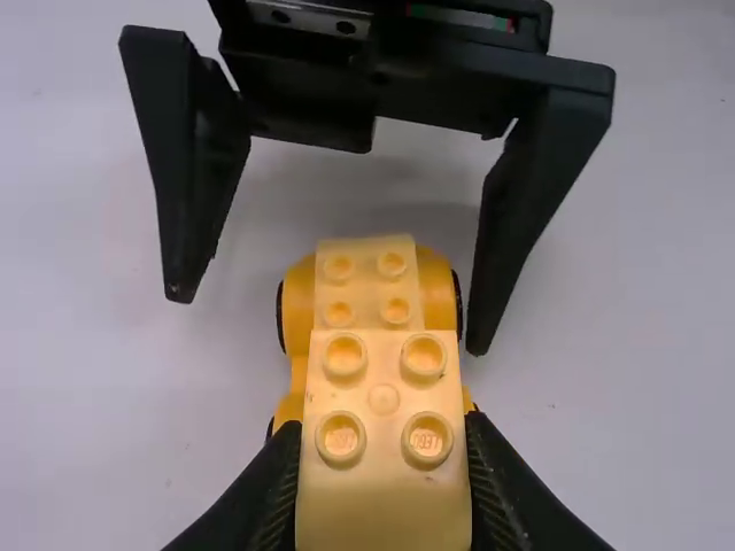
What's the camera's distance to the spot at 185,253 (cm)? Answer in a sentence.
From the lens, the spot at 185,253 is about 13.8 centimetres away.
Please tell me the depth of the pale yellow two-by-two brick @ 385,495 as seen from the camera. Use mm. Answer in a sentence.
Along the camera's viewing axis, the pale yellow two-by-two brick @ 385,495 is 80 millimetres out.
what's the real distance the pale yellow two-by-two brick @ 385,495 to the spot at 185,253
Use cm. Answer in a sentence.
In the real scene, the pale yellow two-by-two brick @ 385,495 and the spot at 185,253 are separated by 9.6 centimetres, point to point.
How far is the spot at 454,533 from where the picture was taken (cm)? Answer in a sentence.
From the viewpoint of this photo, the spot at 454,533 is 8.0 centimetres away.
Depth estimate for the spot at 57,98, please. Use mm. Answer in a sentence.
The distance from the camera to the spot at 57,98 is 256 millimetres.
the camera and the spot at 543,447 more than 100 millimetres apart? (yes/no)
Yes
